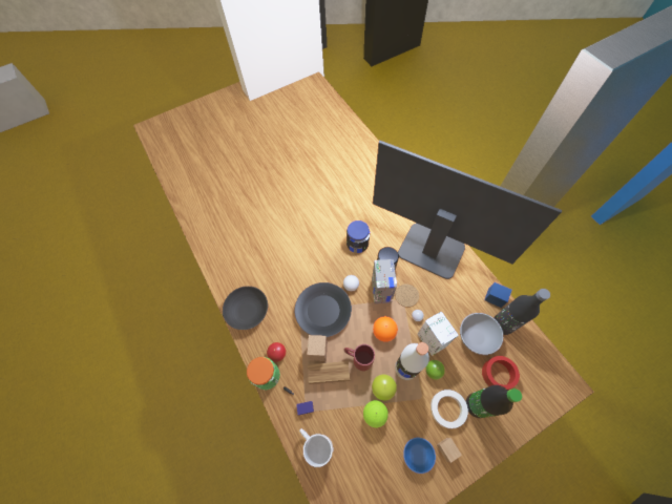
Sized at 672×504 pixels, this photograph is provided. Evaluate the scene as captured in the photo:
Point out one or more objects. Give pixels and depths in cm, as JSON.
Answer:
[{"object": "plate", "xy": [322, 309], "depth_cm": 133.2}, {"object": "box", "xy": [437, 333], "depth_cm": 112.4}, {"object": "monitor", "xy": [454, 212], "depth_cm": 116.4}, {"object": "bottle", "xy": [521, 311], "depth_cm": 110.6}]

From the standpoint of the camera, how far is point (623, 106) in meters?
1.475

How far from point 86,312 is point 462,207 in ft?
6.911

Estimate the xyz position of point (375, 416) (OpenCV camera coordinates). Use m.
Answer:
(0.117, 0.487, 1.112)

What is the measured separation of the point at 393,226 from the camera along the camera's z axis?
1479 mm

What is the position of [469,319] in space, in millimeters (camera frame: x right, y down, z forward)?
(455, 230, 1273)

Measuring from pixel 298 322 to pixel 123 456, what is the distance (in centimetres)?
125.7

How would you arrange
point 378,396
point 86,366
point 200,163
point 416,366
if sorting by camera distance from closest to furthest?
1. point 416,366
2. point 378,396
3. point 200,163
4. point 86,366

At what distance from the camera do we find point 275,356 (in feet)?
3.983

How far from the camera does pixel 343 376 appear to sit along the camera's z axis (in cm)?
119.4

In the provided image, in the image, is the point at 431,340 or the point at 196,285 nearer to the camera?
the point at 431,340

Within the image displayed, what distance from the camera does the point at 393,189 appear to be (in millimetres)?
1222

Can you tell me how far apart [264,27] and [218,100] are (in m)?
0.421

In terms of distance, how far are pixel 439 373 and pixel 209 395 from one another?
4.133 feet

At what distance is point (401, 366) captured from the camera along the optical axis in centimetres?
111.7

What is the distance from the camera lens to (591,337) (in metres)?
1.976

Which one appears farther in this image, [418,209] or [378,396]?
[418,209]

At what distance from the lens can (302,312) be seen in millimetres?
1322
